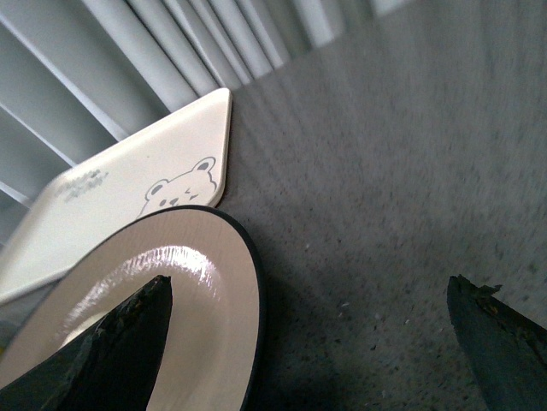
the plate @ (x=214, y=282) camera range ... 23 cm
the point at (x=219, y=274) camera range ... 23 cm
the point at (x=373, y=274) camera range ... 22 cm
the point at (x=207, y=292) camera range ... 24 cm
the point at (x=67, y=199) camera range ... 55 cm
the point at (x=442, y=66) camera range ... 36 cm
